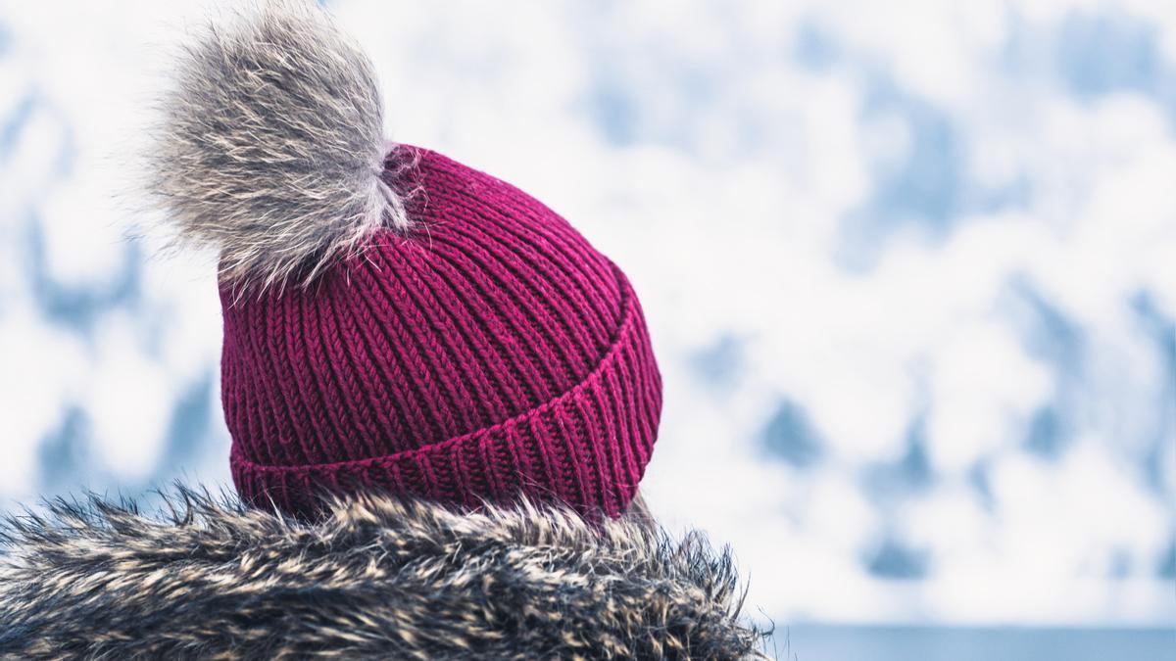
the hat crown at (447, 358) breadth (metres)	0.209
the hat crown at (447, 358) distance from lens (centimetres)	86.7
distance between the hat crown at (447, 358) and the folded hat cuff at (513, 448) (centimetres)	5.4
